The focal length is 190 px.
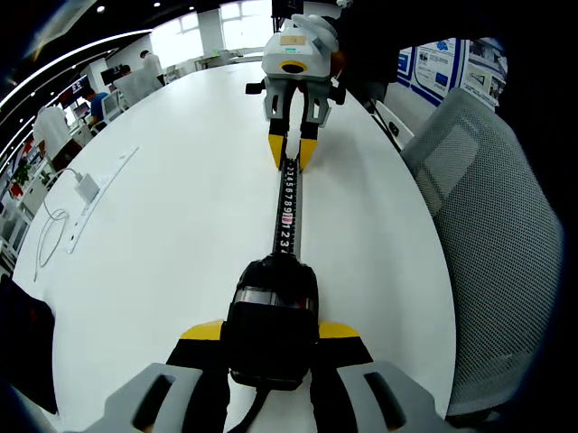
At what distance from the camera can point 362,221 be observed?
0.207 meters

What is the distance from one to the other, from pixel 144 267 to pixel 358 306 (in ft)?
0.750

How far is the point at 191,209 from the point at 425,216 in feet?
1.030

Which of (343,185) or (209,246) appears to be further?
(343,185)

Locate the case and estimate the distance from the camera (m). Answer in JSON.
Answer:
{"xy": [272, 316], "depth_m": 0.086}

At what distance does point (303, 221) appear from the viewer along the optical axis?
8.22 inches

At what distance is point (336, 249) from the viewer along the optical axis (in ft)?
0.619

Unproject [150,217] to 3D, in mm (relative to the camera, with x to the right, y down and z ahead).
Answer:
(-171, -15, 220)

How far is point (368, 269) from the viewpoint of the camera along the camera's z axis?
6.90 inches

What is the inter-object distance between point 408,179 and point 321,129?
18.6 cm

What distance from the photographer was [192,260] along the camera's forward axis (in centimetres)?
18.6

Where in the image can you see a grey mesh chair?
(488, 226)

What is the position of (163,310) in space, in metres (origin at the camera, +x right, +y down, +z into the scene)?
(-0.112, 0.081, 0.154)

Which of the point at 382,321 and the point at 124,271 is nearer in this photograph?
the point at 382,321

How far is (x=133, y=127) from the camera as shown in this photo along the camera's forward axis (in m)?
0.453

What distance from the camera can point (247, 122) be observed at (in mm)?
354

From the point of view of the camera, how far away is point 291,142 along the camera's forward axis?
0.299 metres

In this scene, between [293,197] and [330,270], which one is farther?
[293,197]

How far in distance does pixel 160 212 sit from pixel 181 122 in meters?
0.320
